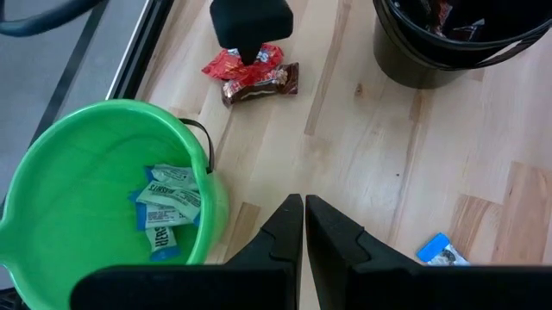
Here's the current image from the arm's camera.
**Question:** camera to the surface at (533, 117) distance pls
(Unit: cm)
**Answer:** 29.5

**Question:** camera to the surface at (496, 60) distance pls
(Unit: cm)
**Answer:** 21.8

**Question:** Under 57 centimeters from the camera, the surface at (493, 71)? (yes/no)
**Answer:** Yes

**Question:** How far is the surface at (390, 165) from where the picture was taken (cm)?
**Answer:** 30.7

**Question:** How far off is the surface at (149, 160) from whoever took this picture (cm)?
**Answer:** 30.2

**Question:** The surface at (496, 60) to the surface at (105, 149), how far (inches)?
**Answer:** 13.5

